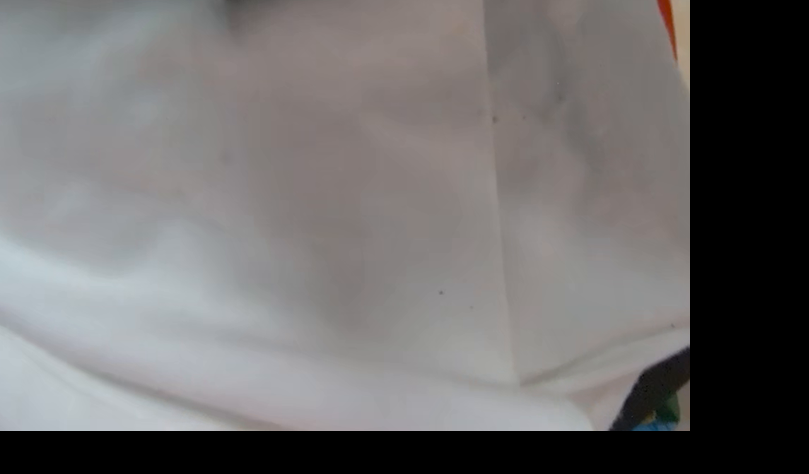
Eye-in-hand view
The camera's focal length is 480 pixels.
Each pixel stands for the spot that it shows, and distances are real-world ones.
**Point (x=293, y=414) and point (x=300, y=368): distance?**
Approximately 0.8 cm

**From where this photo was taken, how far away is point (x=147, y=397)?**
Approximately 11.2 cm

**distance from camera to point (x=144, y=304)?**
Approximately 11.0 cm

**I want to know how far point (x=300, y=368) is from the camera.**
Approximately 9.8 cm

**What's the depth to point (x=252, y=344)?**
Approximately 10.2 cm

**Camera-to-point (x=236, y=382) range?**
Approximately 10.1 cm

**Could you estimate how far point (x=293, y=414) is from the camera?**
Approximately 9.8 cm

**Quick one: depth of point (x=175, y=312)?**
Approximately 10.8 cm

